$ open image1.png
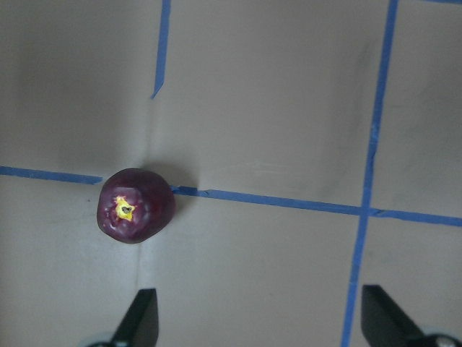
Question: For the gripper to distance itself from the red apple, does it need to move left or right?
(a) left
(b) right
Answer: (b) right

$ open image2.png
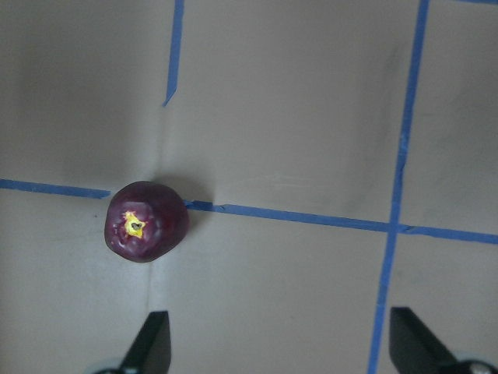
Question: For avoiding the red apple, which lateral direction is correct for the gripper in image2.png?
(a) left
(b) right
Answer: (b) right

